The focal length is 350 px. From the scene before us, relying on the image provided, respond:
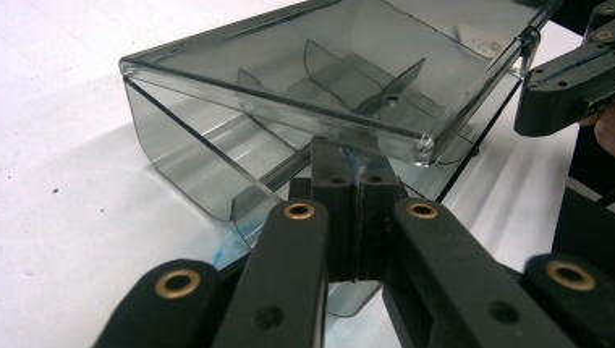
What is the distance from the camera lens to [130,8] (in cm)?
25.5

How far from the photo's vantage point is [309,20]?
8.46 inches

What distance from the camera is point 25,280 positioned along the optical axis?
0.414 feet

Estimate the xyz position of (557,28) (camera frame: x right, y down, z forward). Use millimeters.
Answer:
(334, -195, 456)

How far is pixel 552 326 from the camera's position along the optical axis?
0.05 metres

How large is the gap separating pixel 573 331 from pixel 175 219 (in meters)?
0.14

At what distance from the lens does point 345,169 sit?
9.1cm

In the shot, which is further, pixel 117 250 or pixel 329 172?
pixel 117 250

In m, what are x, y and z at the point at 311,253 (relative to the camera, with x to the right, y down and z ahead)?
(0.001, 0.015, 0.064)

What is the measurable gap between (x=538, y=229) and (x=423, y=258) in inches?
6.92

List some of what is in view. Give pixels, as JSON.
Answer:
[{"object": "box", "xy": [222, 140]}]

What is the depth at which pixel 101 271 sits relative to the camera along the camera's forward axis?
13.3 cm

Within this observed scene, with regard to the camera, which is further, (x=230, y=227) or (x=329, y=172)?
(x=230, y=227)

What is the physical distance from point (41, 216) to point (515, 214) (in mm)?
235

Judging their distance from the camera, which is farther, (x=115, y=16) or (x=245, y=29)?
(x=115, y=16)

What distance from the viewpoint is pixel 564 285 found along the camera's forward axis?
2.16 inches

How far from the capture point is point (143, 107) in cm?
14.0

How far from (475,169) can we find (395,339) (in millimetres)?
127
